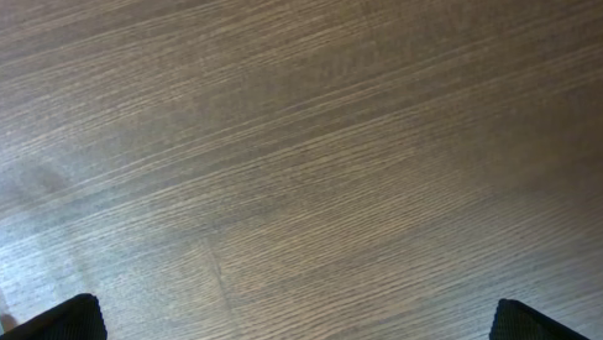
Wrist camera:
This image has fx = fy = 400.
What's the depth to the point at (118, 247)? In centimeters, please.

29.5

Between the point at (409, 116) and the point at (118, 247), how far is it? In centimeters, please.

23.8

Length of the straight line joining the point at (347, 124) and the point at (339, 225)? In centimeters, please.

7.6

Is distance camera to the point at (347, 124) smaller than 60 centimeters? Write 1 for yes and 0 for no.

1

